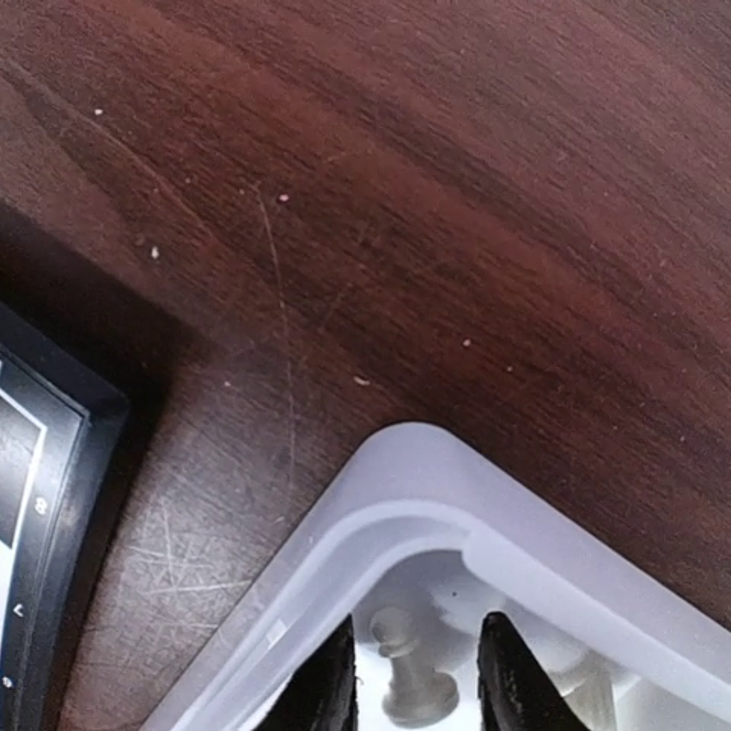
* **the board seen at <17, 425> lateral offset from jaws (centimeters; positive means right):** -8
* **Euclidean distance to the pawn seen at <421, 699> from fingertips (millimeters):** 17
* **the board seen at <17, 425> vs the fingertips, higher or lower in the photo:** higher
